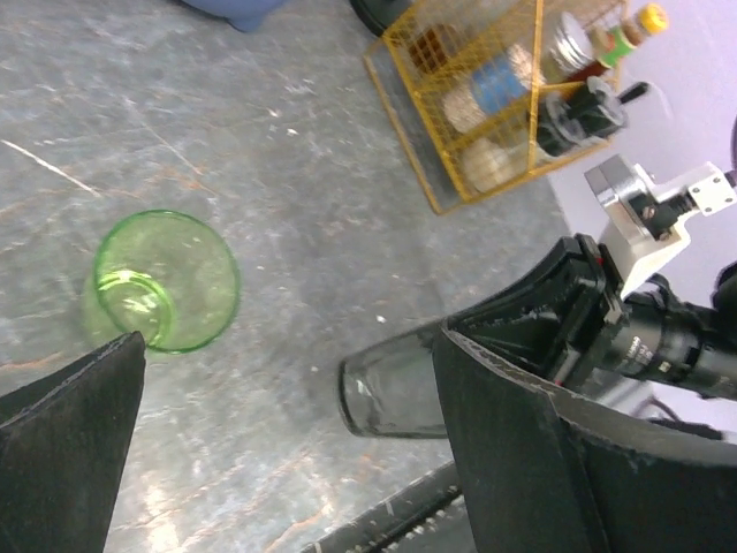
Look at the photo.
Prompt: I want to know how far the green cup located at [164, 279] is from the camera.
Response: Roughly 36.6 cm from the viewpoint.

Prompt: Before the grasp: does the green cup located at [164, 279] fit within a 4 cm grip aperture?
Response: No

